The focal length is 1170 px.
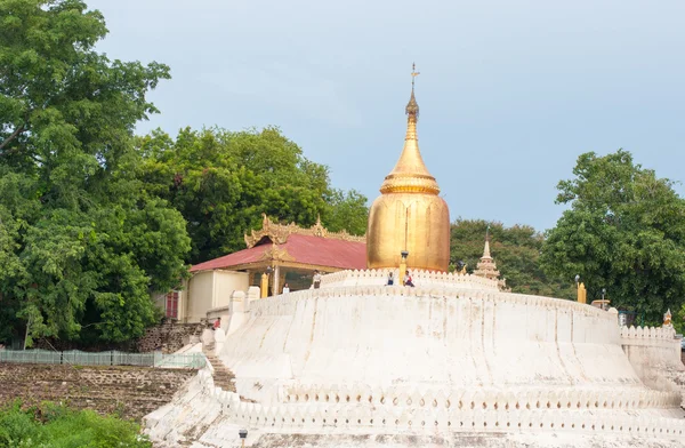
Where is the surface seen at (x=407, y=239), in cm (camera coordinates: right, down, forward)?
(228, 54, 4144)

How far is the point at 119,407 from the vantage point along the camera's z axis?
35219 millimetres

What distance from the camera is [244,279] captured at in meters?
49.6

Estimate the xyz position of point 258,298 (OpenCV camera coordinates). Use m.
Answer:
(-2.91, 2.59, 40.59)

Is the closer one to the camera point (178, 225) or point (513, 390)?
point (513, 390)

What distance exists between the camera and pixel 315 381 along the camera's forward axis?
111 ft

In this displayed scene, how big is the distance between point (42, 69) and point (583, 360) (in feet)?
67.4

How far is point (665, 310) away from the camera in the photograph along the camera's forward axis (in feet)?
152

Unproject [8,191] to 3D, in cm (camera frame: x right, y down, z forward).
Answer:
(-1111, -108, 3900)

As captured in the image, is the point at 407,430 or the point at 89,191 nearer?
the point at 407,430

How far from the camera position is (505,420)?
31109 mm

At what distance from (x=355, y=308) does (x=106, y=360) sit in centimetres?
898

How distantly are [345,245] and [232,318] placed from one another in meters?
13.2

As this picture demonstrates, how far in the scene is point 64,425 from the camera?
33.2 metres

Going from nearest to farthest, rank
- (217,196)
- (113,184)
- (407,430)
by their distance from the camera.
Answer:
1. (407,430)
2. (113,184)
3. (217,196)

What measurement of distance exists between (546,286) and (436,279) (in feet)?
99.2

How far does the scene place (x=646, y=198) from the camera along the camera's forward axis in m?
46.3

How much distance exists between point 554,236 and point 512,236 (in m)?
25.8

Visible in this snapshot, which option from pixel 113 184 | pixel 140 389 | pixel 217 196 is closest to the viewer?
pixel 140 389

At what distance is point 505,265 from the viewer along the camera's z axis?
68.7 metres

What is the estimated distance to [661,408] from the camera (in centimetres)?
3575

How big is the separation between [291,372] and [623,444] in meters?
9.69

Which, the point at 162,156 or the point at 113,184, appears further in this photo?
the point at 162,156
